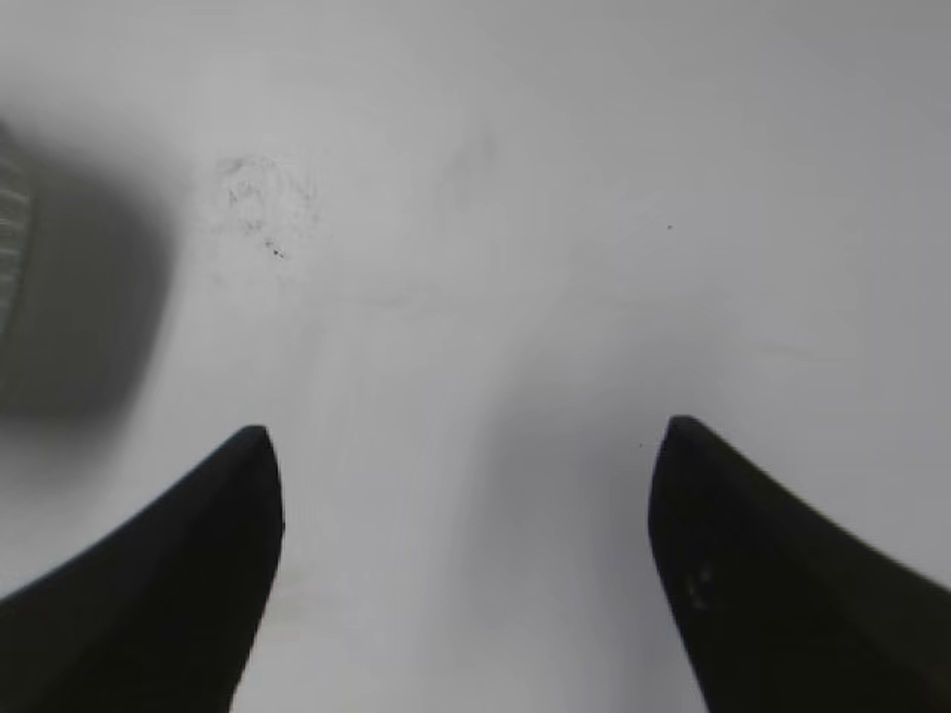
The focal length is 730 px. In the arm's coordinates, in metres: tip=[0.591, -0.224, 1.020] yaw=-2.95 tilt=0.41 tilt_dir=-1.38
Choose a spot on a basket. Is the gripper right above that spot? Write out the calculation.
Basket: at (12, 223)
Spot straight below the gripper: (461, 374)
Error right in the image ≈ -0.207 m
Error up in the image ≈ 0.072 m
Image right, in the arm's axes = (cos(yaw), sin(yaw)) = (cos(-2.95), sin(-2.95)) = (-0.982, -0.190)
Image up, in the arm's axes = (-sin(yaw), cos(yaw)) = (0.190, -0.982)
Move = error right * image right + error up * image up = -0.207 * (-0.982, -0.190) + 0.072 * (0.190, -0.982) = (0.217, -0.031) m
Goal = tip + move = (0.591, -0.224) + (0.217, -0.031) = (0.808, -0.255) m
Distance to move = sqrt(0.217^2 + (-0.031)^2) = 0.219 m
Lined up (within 0.02 m)? 0.219 >= 0.02, so no
